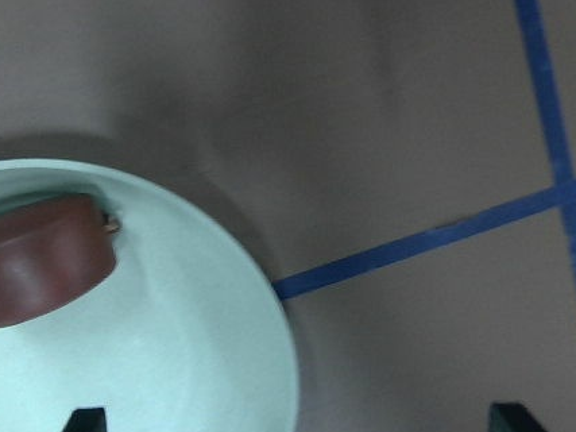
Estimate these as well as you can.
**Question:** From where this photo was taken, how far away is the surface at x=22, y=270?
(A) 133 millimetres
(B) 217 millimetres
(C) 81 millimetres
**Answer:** B

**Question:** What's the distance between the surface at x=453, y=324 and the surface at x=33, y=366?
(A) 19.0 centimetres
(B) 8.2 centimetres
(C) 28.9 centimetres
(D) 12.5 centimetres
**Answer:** A

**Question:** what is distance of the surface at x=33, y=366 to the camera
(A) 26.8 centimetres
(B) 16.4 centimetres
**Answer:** A

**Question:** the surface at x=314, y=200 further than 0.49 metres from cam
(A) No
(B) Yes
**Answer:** A

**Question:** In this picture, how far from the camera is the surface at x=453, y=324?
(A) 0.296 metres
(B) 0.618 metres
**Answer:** A

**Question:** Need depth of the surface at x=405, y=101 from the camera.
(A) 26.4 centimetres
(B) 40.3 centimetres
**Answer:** A

